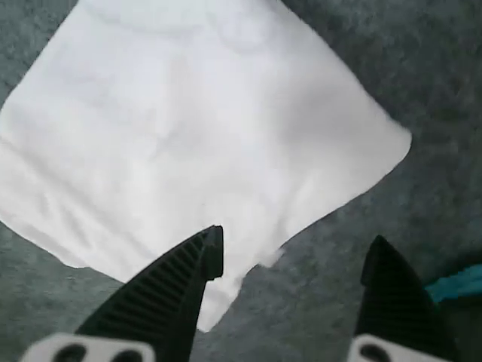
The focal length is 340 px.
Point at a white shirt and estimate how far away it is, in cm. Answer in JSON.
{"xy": [189, 136], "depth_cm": 18.4}
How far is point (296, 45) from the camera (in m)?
0.168
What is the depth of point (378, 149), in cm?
18.6
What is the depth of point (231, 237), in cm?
20.7
